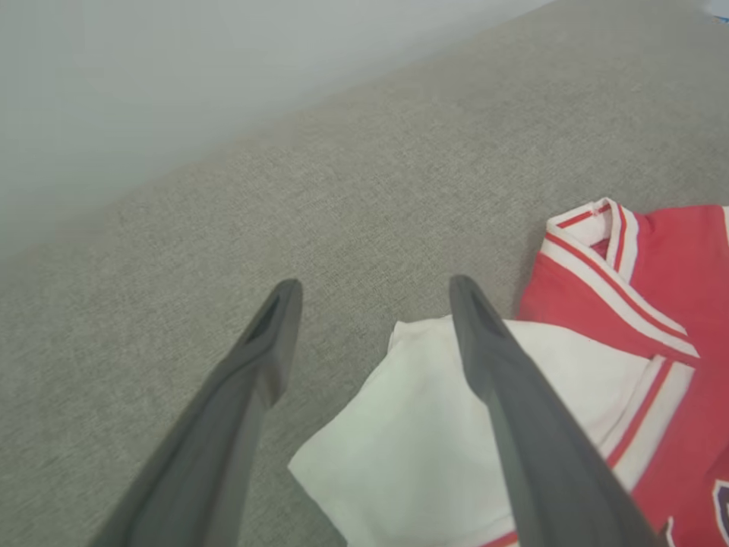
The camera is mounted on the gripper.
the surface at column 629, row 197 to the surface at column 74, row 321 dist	331 mm.
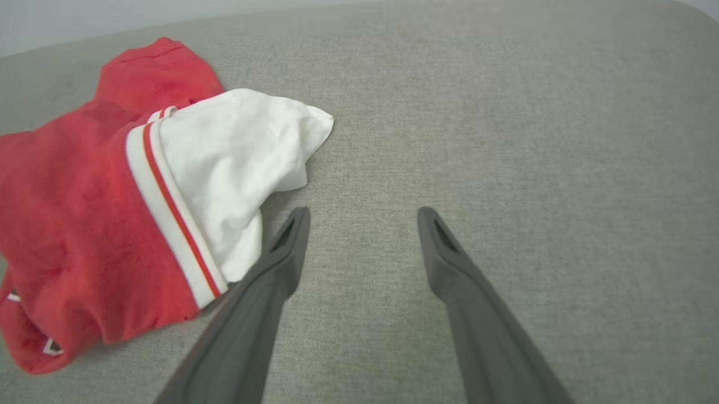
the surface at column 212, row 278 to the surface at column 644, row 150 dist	283 mm.
